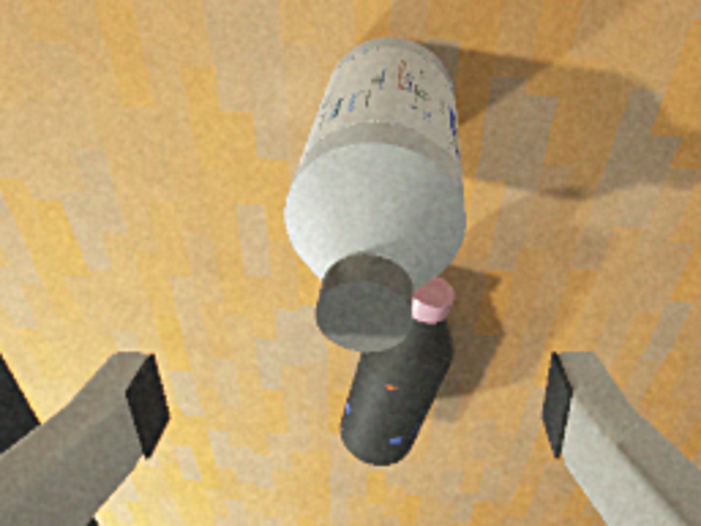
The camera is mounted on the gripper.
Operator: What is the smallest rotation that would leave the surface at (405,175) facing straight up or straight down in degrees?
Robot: approximately 57 deg
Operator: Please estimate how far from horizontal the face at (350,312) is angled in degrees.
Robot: approximately 0 deg
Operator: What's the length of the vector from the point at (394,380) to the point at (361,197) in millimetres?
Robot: approximately 194 millimeters
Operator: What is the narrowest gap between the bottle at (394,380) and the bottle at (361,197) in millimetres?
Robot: approximately 69 millimeters
